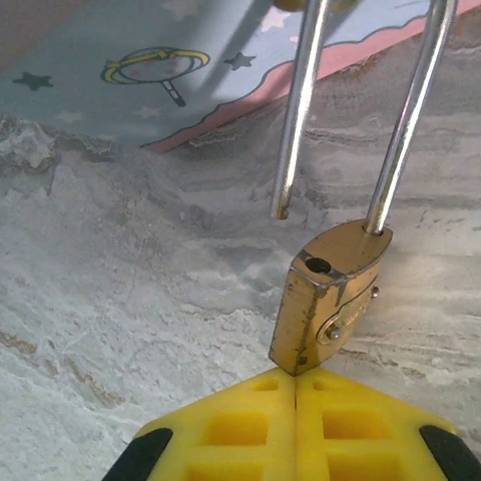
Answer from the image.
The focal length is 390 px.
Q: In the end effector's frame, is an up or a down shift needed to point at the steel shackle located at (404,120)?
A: It's up.
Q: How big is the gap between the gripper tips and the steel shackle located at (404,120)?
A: The gap is 6.4 cm.
